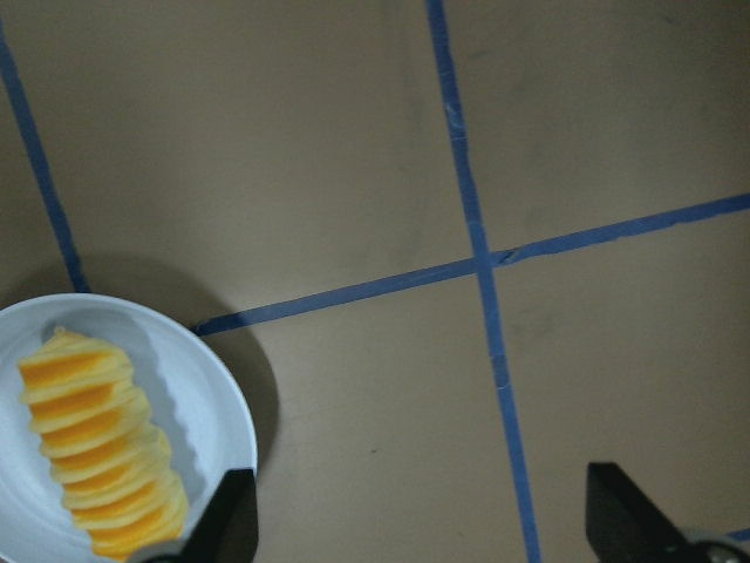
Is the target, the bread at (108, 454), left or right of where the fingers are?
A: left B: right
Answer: A: left
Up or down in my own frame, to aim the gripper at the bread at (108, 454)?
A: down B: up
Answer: A: down
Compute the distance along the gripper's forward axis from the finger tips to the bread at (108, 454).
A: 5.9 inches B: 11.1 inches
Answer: A: 5.9 inches
